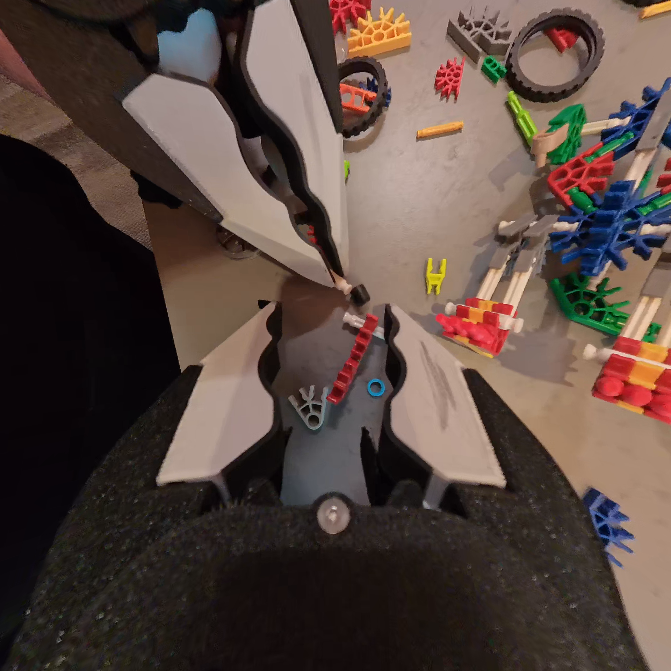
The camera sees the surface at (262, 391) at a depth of 8.3 centimeters.
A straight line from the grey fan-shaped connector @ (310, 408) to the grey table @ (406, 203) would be 13.1 centimeters long.
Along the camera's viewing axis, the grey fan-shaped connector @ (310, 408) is 15.8 centimeters out.
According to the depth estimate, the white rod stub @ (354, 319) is 15.7 centimeters from the camera.
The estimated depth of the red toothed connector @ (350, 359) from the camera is 15.0 centimeters.
